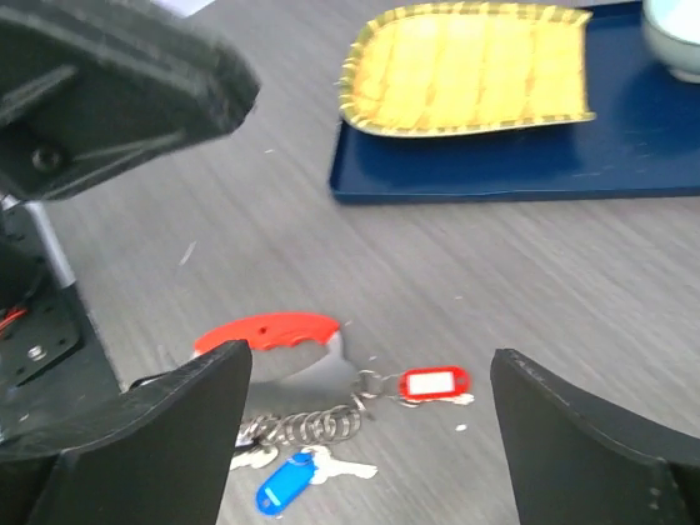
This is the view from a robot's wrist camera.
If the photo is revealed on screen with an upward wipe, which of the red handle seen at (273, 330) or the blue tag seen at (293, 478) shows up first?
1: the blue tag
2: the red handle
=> 1
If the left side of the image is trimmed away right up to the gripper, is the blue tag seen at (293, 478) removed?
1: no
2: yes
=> 2
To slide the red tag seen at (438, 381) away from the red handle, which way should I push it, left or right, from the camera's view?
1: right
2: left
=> 1
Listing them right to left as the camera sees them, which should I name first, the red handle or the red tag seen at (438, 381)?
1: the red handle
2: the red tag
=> 2
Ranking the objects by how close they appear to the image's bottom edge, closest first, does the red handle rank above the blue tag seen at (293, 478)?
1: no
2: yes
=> 1
